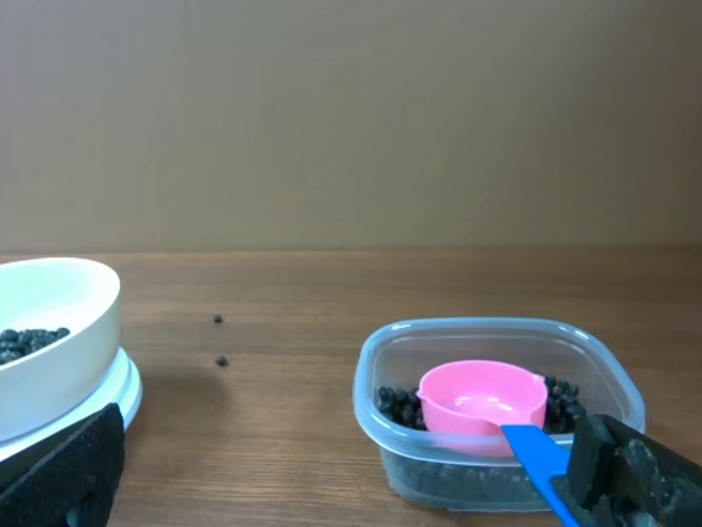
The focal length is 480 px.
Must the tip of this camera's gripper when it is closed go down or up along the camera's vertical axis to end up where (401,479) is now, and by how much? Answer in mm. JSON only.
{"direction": "down", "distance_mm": 93}

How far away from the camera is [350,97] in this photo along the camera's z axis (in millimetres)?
558

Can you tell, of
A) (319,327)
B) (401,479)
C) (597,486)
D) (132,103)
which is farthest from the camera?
(132,103)

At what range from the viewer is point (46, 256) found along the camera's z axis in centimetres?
66.0

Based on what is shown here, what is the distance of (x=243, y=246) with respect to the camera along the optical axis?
2.138 ft

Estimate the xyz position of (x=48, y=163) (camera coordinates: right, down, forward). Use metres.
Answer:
(-0.395, -0.131, 0.618)

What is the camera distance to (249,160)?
59.9 centimetres

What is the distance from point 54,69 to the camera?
0.566 meters

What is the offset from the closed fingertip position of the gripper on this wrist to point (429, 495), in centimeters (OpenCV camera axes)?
(4.5, 10.0, 17.9)

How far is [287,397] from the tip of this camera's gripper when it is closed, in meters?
0.299

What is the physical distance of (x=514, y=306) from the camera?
1.600 ft

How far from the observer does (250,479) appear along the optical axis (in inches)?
12.23

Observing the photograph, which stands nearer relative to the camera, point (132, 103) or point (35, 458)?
point (35, 458)

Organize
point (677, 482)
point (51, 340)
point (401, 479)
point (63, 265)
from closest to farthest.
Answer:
point (677, 482)
point (401, 479)
point (51, 340)
point (63, 265)

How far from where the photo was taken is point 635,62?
0.520m

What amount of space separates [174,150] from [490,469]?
1.724 feet

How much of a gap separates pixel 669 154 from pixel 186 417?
599 millimetres

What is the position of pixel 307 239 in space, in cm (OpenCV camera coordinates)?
(-5.8, -3.3, 64.1)

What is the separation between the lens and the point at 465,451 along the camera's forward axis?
23.5 centimetres

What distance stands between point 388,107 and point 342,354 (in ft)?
0.992

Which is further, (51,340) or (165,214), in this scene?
(165,214)

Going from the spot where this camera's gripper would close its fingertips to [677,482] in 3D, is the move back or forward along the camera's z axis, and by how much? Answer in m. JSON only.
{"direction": "back", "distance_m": 0.026}

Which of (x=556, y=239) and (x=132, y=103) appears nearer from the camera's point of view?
(x=132, y=103)

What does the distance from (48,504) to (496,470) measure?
0.727ft

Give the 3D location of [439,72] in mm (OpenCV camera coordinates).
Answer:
(101, -218, 539)

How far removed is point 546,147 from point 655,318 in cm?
23.1

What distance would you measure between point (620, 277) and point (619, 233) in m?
0.098
